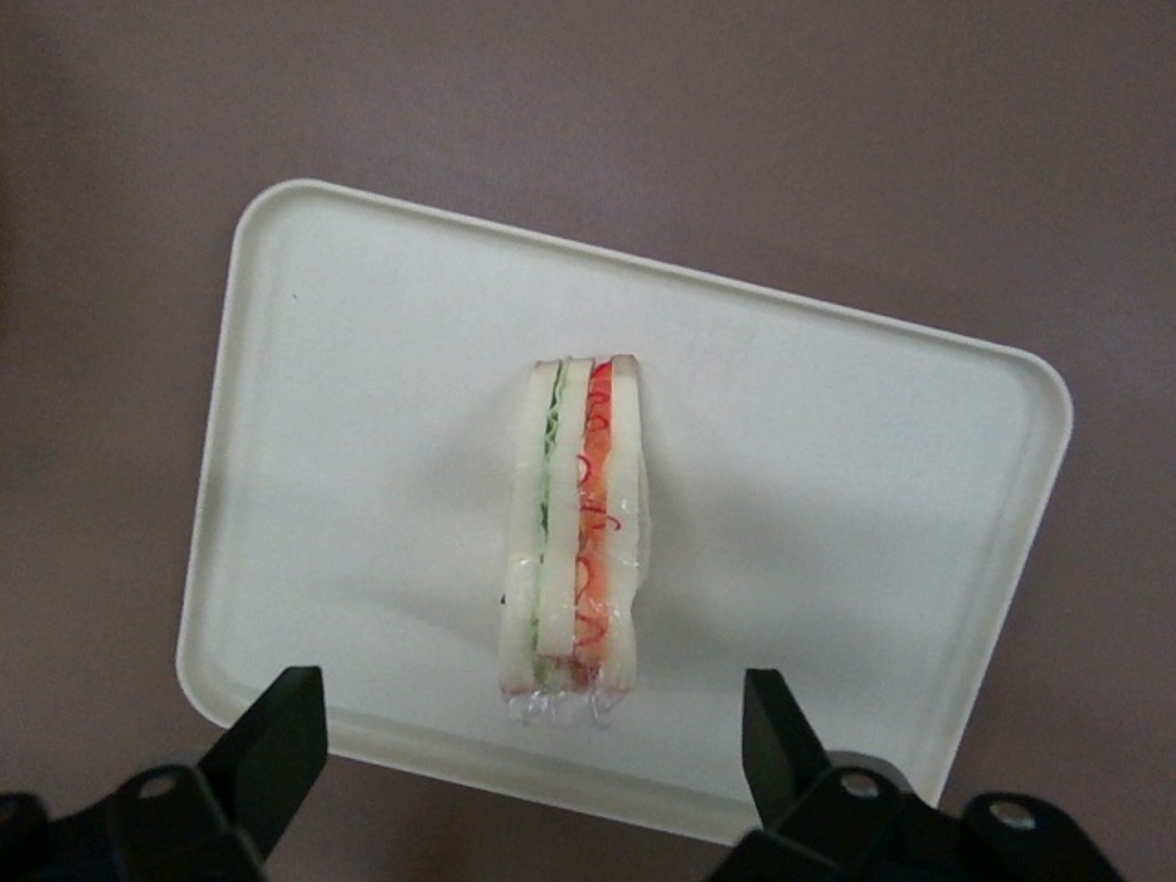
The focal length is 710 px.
**Question:** The tray @ (x=846, y=498) or the sandwich @ (x=576, y=550), which one's closer?
**Answer:** the sandwich

**Question:** What's the overall length of the tray @ (x=846, y=498)?
**Answer:** 386 mm

**Question:** Give me the width of the tray @ (x=846, y=498), please.
**Answer:** 270 mm

